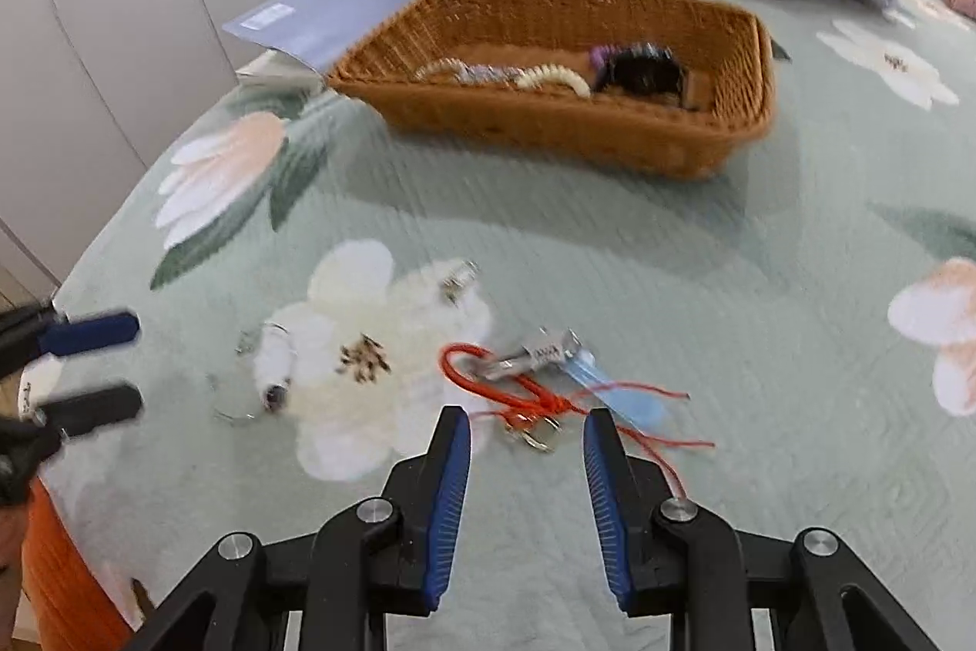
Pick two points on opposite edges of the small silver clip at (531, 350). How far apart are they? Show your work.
Physical size ≈ 4.9 cm
Edges: (476, 365), (579, 339)
Size in pixels = √((579 - 476)² + (365 - 339)²) = 106 px
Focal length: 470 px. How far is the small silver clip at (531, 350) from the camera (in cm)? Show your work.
Distance = focal length · physical size / size in pixels = 470 · 4.9 / 106 = 21.7 cm
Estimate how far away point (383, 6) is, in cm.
43.9
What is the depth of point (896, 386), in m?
0.186
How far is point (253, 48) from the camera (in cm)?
101.4
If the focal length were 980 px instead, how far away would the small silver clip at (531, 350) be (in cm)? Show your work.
Distance = focal length · physical size / size in pixels = 980 · 4.9 / 106 = 45.3 cm
